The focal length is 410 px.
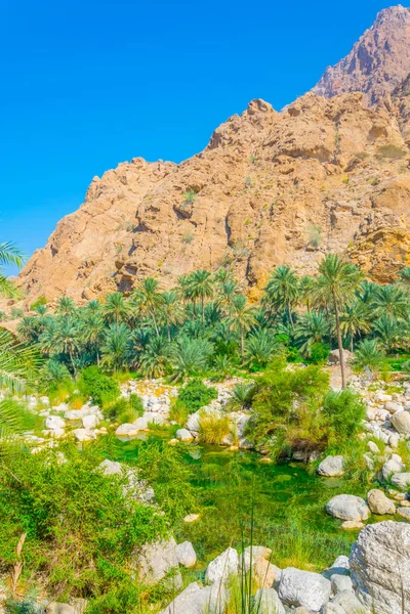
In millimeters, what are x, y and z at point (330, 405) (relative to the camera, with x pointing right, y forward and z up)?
(5234, 17094, -4123)

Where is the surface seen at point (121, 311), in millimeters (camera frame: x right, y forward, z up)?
(-7843, 38500, -433)

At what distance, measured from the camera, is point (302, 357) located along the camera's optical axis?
33406 millimetres

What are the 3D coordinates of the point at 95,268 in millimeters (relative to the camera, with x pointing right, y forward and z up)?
(-18018, 67688, 6344)

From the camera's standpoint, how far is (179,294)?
42.5 metres

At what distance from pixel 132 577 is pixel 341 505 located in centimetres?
690

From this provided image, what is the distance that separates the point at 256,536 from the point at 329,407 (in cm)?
787

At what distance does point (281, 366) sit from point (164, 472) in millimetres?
13483

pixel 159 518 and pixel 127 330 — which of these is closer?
pixel 159 518

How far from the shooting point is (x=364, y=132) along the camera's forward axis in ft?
204

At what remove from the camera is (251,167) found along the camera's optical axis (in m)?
64.8

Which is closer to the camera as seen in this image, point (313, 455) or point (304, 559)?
point (304, 559)

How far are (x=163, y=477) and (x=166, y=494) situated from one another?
45 cm

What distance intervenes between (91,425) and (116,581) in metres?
17.1

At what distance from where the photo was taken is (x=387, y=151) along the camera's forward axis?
192 ft

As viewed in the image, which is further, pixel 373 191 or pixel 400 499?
pixel 373 191

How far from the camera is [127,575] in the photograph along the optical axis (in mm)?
6879

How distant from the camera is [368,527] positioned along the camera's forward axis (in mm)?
6977

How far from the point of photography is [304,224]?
5447cm

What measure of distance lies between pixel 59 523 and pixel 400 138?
6802 centimetres

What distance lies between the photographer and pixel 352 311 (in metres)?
32.0

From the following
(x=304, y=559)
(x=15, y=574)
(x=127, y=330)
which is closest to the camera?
(x=15, y=574)

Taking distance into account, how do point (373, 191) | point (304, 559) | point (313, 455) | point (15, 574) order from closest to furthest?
1. point (15, 574)
2. point (304, 559)
3. point (313, 455)
4. point (373, 191)
